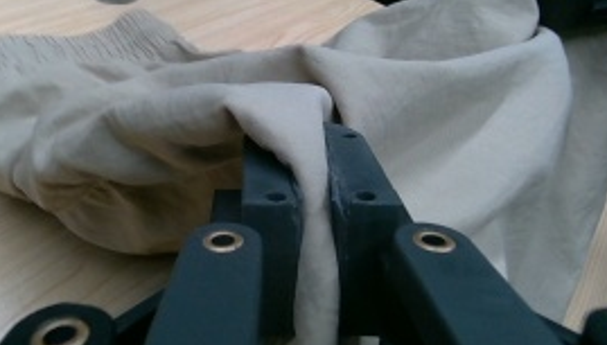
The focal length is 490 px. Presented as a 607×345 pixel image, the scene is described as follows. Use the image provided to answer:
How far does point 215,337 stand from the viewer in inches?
2.15

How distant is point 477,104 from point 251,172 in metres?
0.104

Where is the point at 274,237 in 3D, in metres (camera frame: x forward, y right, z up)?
(0.081, -0.005, -0.011)

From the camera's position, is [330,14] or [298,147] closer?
[298,147]

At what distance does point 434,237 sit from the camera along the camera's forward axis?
0.076 metres

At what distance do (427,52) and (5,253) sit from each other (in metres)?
0.236

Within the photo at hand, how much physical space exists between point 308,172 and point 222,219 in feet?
0.059

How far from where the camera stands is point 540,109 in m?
0.174

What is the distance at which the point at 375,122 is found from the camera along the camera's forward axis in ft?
0.432

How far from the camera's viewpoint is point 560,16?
0.720 feet

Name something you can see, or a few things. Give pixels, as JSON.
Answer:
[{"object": "ribbed waistband", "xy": [55, 52]}]

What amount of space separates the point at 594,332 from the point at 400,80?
3.68 inches

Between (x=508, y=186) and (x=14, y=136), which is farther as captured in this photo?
(x=14, y=136)

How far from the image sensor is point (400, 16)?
0.716 feet

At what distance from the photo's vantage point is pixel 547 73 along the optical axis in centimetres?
18.2

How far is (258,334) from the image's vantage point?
2.28 inches

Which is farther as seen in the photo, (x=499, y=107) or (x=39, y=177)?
(x=39, y=177)

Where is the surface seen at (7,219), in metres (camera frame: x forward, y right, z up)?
(0.263, -0.168, -0.027)
